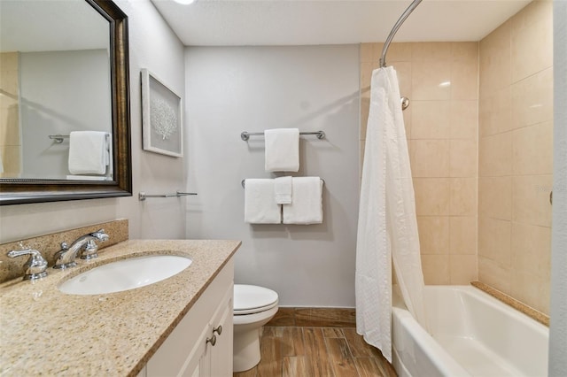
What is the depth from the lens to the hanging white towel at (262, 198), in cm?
190.9
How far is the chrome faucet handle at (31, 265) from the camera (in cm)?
74.7
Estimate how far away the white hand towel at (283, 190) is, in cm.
186.7
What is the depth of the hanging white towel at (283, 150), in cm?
186.9
